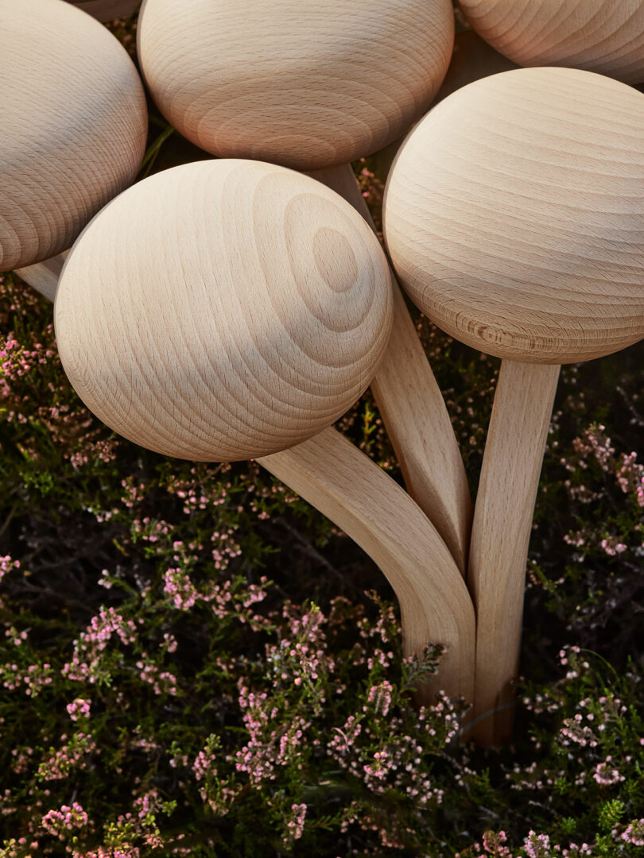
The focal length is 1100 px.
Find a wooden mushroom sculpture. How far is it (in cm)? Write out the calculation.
Location: (257, 356)
Opposite edges: (128, 193), (471, 690)
Span in the image = √((471 − 128)² + (690 − 193)²) = 604 px
Physical span ≈ 25.0 cm
Depth = focal length × physical span ÷ span in the image = 1100 × 25.0 ÷ 604 = 45.5 cm
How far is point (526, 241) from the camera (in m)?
0.44
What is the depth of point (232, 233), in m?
0.45
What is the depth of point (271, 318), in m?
0.44
